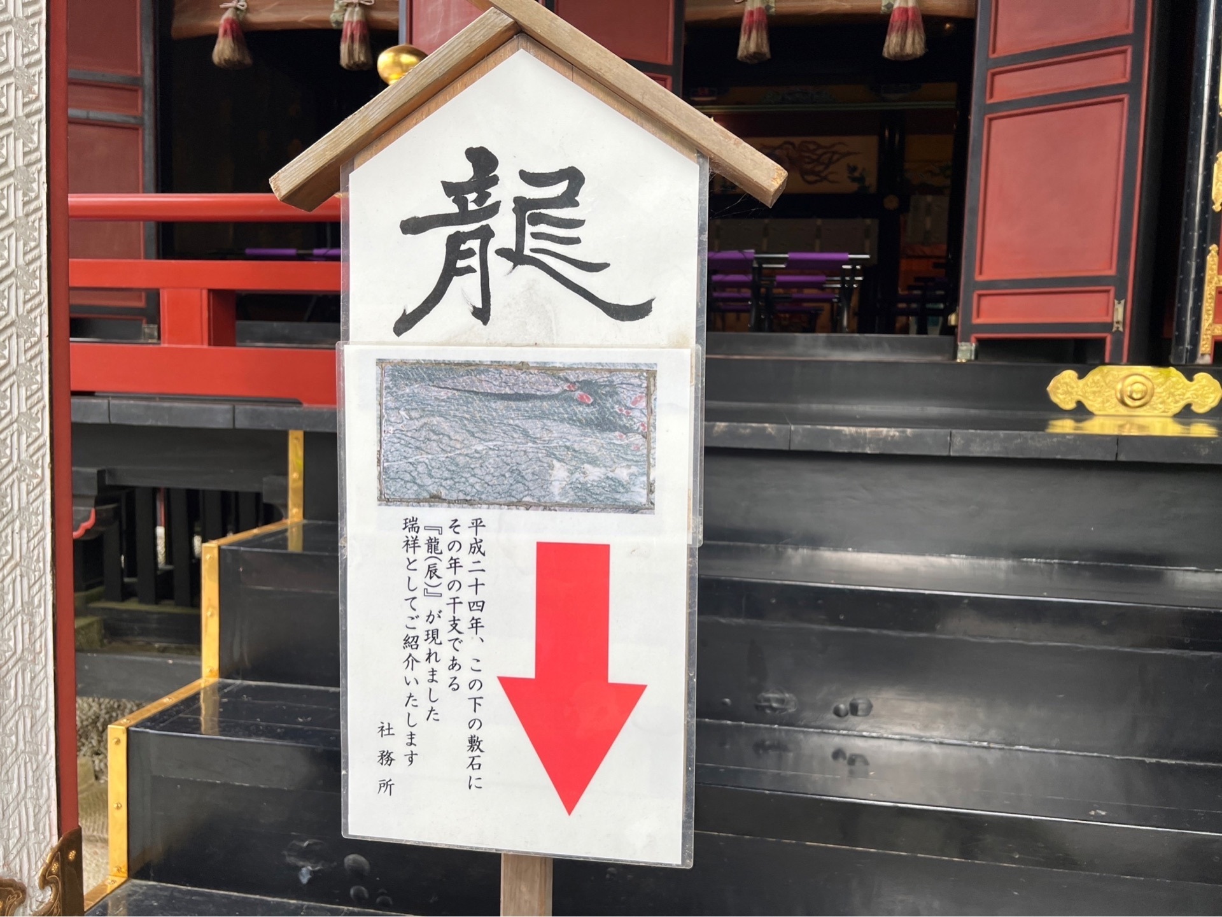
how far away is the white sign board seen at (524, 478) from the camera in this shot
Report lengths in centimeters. 104.5 cm
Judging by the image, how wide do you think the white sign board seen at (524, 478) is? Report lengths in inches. 12.6 in
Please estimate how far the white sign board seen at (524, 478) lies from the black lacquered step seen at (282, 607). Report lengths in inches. 27.8 in
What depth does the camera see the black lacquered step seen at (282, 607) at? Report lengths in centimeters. 160.7 cm
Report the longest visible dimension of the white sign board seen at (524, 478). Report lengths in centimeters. 73.6 cm
